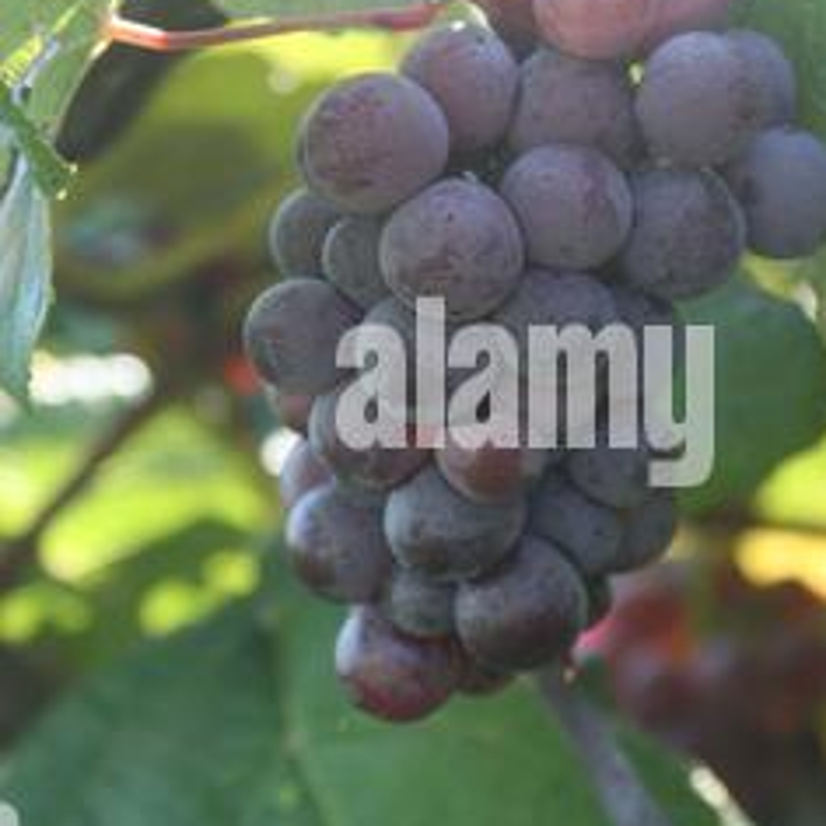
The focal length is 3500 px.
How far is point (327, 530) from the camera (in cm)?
41.7
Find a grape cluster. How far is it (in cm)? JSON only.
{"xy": [519, 253], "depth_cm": 39.2}
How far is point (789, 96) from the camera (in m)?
0.413
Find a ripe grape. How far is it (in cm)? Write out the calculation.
Position in the image: (372, 141)
Endpoints: (306, 176), (439, 110)
Size in the image = sqrt((439 - 306)**2 + (176 - 110)**2) = 148 px
Real size ~ 1.7 cm
Depth = focal length * real size / size in the image = 3500 * 1.7 / 148 = 40.2 cm
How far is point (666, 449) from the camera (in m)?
0.421
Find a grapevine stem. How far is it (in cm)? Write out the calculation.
Position in the image: (264, 29)
Endpoints: (110, 40), (439, 12)
Size in the image = sqrt((439 - 110)**2 + (40 - 12)**2) = 330 px
Real size ~ 3.9 cm
Depth = focal length * real size / size in the image = 3500 * 3.9 / 330 = 41.4 cm
